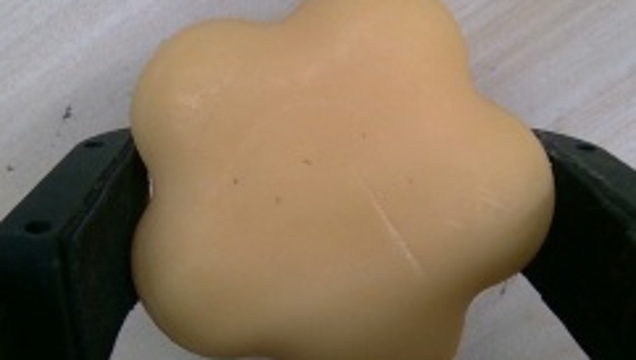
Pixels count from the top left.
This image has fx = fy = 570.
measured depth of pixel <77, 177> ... 8.0 cm
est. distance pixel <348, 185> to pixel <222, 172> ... 1.7 cm
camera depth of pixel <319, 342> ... 7.8 cm
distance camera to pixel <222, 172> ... 7.9 cm
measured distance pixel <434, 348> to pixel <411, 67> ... 4.0 cm
